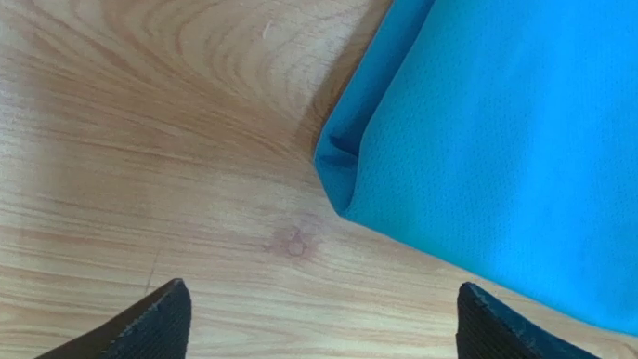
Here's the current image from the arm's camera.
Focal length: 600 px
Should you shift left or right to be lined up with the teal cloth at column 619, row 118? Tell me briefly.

Looks like right.

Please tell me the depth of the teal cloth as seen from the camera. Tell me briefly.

Estimated at 19.4 cm.

